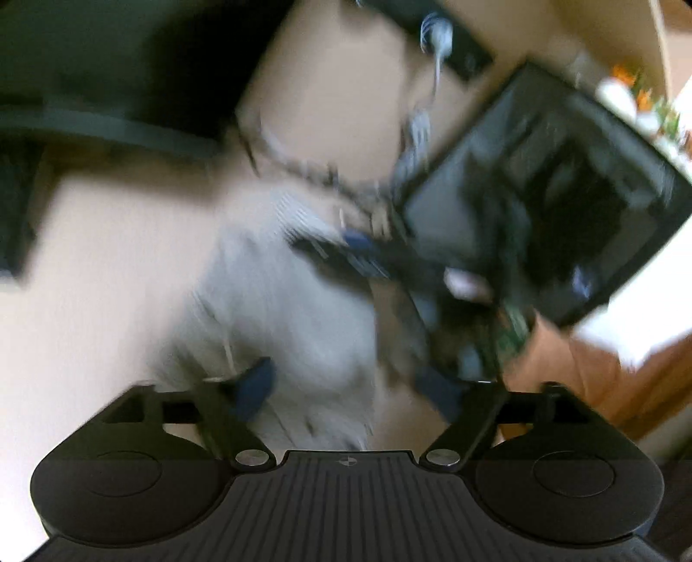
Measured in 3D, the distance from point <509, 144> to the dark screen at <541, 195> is 10.2 centimeters.
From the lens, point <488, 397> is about 8.3 centimeters away.
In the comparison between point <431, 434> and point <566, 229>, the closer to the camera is point <431, 434>.
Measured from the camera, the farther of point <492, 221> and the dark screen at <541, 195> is point <492, 221>.
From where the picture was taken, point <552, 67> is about 34.9 centimeters away.
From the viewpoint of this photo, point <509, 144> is 42.7 centimeters away.
